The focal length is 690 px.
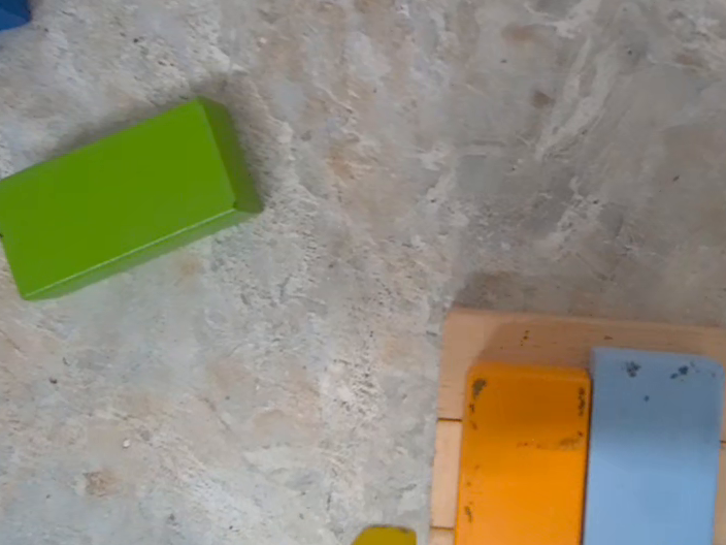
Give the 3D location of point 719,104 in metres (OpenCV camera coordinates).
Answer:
(0.094, -0.041, 0.167)

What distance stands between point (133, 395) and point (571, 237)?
4.92 inches

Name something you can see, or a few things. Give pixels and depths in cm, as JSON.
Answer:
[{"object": "tower", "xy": [654, 467], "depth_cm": 14.8}]

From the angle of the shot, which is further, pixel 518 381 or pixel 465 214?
pixel 465 214

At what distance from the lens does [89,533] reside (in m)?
0.214

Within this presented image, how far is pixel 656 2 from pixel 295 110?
3.99 inches

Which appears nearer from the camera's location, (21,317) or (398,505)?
(398,505)

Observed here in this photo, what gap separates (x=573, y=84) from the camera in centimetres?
17.7

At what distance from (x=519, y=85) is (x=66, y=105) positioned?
0.409ft

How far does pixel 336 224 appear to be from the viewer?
7.65 inches

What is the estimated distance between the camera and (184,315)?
0.206 meters

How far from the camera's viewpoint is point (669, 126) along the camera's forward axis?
0.560 ft

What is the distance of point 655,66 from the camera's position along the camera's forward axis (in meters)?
0.171

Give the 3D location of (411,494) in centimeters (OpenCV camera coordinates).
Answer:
(1.5, 5.5, 19.1)

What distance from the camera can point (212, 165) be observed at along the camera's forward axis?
0.186 meters

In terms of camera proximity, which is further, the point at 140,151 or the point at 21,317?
the point at 21,317

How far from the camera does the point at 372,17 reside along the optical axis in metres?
0.190

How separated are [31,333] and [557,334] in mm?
144
